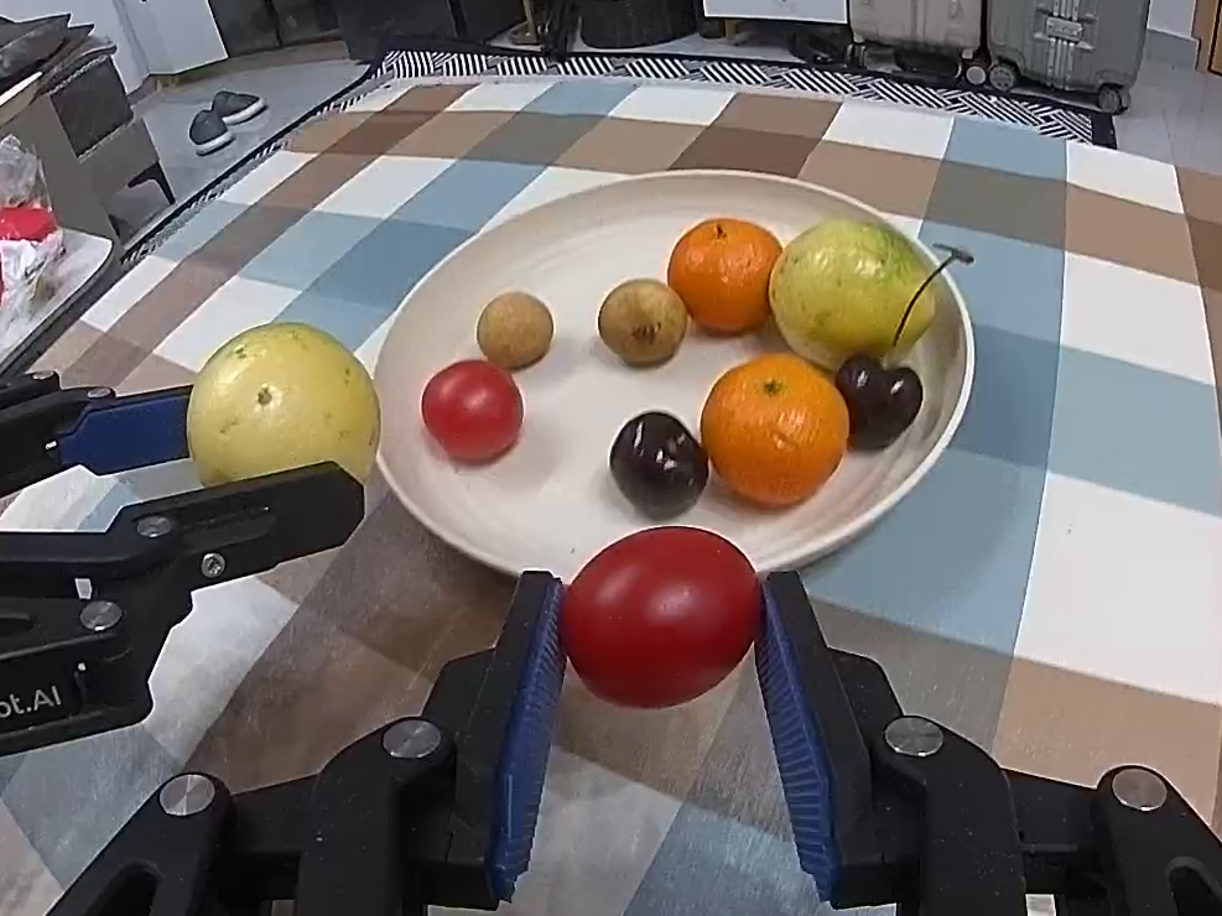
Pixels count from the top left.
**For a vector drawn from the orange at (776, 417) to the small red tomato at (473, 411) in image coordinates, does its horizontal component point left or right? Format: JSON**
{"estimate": "left"}

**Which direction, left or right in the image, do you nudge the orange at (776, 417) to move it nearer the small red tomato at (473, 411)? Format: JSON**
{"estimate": "left"}

